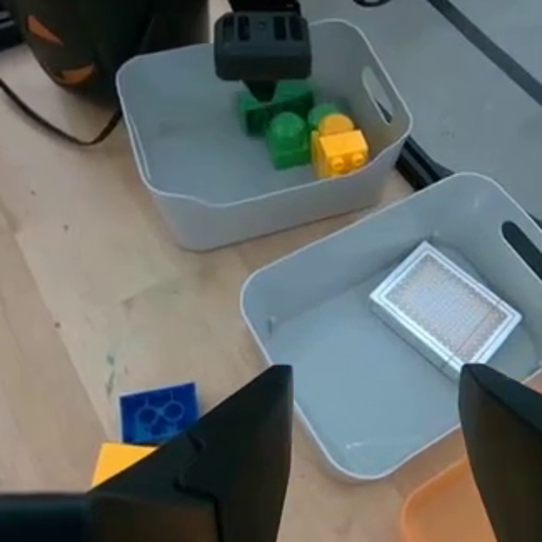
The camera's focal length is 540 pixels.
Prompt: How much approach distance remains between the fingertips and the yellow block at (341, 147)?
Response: Roughly 12.1 in.

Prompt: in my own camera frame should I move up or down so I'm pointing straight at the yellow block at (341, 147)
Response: Shift up, then it points at the yellow block at (341, 147).

